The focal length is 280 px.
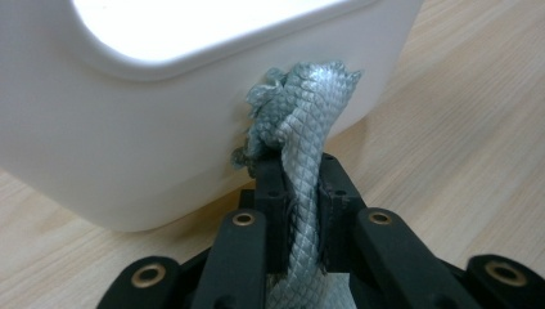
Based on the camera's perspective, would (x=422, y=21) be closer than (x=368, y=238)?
No

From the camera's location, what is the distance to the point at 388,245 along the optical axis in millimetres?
60

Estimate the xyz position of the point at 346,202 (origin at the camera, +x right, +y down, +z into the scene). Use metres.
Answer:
(0.020, 0.013, 0.076)

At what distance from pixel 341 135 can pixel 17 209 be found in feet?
0.576

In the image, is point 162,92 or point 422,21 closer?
point 162,92

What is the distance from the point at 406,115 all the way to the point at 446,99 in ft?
0.106

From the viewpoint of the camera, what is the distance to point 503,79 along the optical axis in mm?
189

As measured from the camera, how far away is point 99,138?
7.5 centimetres

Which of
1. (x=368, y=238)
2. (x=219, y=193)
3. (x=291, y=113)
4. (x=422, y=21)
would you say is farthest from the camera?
(x=422, y=21)

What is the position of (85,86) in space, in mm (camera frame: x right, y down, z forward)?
(-42, -15, 61)

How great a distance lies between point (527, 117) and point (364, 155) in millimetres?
108

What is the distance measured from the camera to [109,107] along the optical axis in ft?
0.225

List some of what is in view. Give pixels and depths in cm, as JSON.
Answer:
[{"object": "grey scaly toy", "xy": [302, 168], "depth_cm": 8.9}]

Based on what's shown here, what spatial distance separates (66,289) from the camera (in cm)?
11.8

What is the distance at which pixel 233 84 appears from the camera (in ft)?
0.293

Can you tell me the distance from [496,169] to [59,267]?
22.1 centimetres

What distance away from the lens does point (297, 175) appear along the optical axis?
8.9 centimetres

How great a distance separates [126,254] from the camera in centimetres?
12.7
